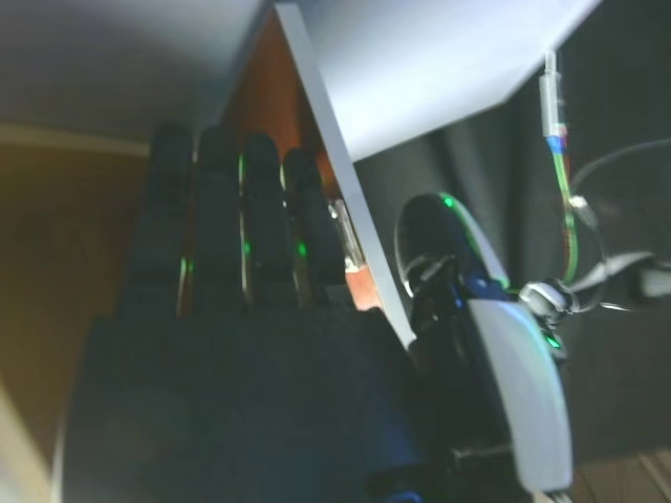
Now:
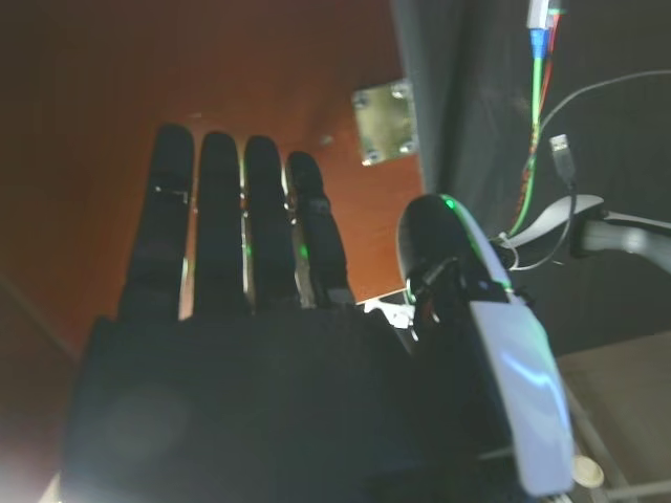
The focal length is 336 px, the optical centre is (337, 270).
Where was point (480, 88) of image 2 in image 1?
[533, 186]
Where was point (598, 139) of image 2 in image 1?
[654, 217]
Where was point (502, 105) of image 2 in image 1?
[555, 197]
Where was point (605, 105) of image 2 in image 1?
[652, 188]
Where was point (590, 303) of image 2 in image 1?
out of view
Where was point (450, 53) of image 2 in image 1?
[503, 164]
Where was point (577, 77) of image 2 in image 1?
[617, 169]
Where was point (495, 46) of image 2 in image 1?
[540, 155]
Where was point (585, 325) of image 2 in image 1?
out of view
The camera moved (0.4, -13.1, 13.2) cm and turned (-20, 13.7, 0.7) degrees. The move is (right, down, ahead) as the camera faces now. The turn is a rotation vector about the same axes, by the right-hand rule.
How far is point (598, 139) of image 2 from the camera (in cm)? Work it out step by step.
In image 1: (654, 217)
Lens distortion: too large to triangulate
Depth by eye ~ 66.8 cm
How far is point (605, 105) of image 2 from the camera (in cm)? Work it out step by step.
In image 1: (652, 188)
Lens distortion: too large to triangulate
Depth by eye ~ 63.5 cm
